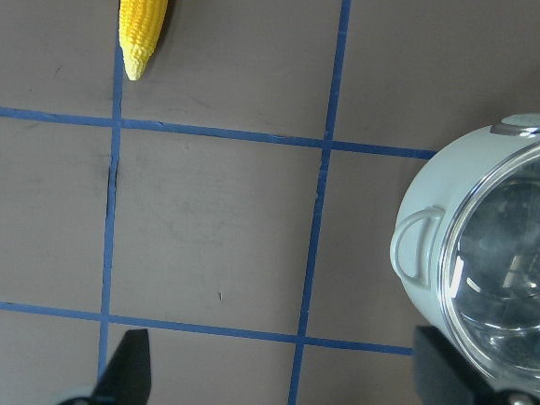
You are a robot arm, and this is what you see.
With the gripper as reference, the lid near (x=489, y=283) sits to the right.
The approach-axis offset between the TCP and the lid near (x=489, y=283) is 11.1 inches.
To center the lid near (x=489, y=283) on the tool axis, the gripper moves 9.6 inches right and 3.1 inches down.
